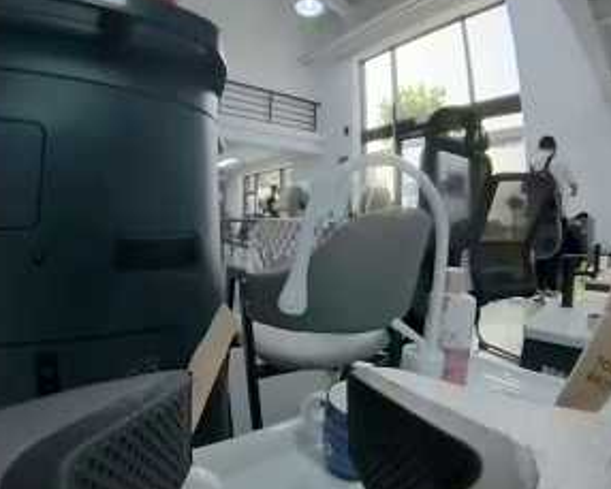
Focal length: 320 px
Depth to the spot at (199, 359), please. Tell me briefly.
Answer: The depth is 224 mm.
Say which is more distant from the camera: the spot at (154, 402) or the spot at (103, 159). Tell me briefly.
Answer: The spot at (103, 159) is the more distant one.
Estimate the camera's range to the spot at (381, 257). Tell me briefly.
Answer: About 671 mm.
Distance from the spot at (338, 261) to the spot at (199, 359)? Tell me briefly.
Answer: roughly 451 mm
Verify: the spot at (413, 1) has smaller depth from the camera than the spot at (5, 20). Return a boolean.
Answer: false
